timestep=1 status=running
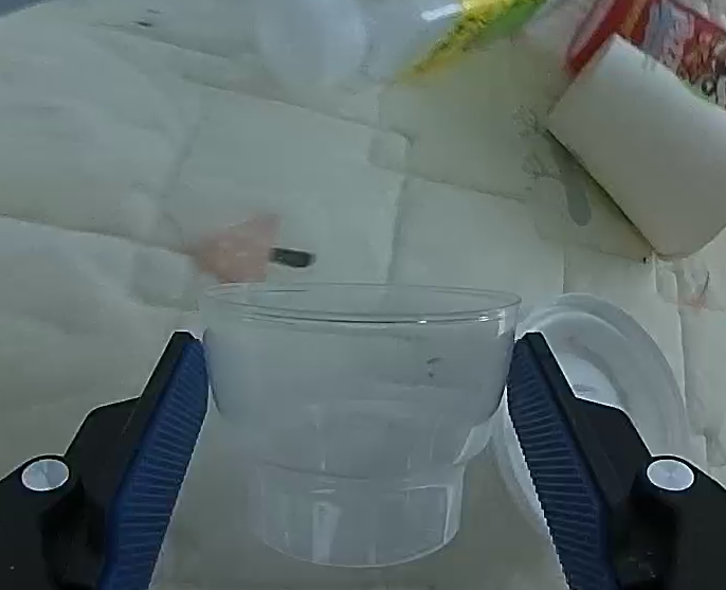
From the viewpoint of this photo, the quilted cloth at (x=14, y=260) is 15.7 cm away.
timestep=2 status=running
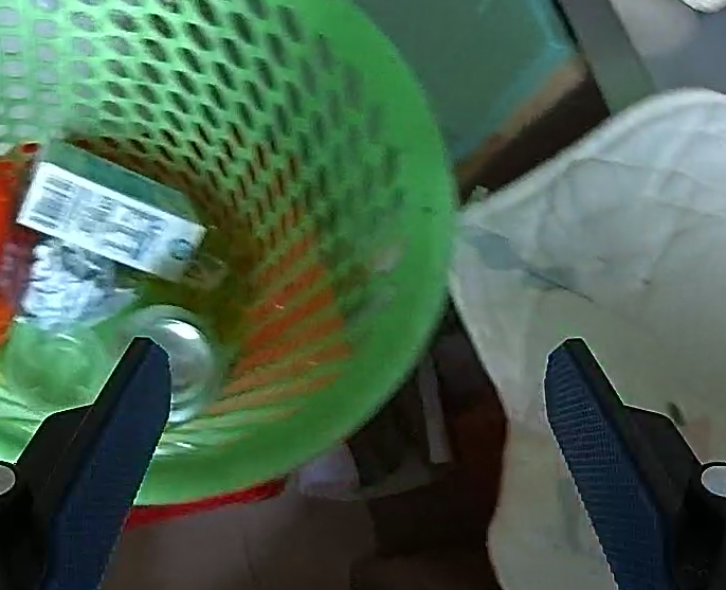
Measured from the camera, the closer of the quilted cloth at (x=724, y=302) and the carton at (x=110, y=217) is the quilted cloth.
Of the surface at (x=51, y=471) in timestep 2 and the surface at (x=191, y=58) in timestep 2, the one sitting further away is the surface at (x=191, y=58) in timestep 2.
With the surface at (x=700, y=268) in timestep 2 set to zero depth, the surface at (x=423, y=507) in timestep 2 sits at 60.7 cm.
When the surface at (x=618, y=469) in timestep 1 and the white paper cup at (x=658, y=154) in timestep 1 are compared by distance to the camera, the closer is the surface at (x=618, y=469) in timestep 1.
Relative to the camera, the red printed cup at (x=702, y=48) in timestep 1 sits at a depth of 26.4 cm.
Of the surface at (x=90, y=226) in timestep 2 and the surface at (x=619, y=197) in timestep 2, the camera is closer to the surface at (x=619, y=197) in timestep 2.
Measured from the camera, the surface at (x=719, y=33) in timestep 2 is 32.8 cm away.
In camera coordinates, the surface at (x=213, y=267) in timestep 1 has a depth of 18.5 cm.
